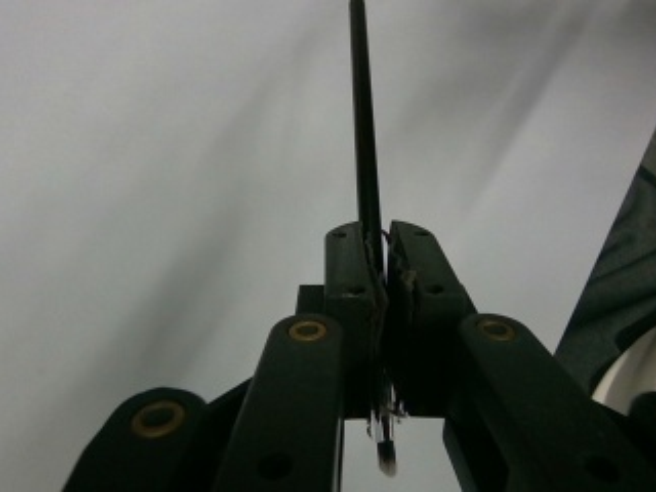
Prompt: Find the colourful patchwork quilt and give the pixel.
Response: Colourful patchwork quilt not visible.

